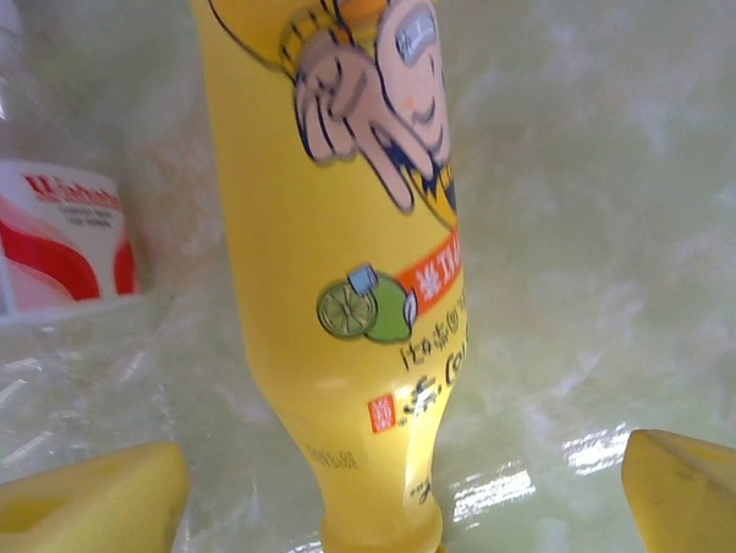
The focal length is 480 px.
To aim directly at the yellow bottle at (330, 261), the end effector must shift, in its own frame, up.
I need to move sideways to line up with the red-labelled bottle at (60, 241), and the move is 11 cm left.
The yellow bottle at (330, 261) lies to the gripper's left.
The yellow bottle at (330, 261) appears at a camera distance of 11 cm.
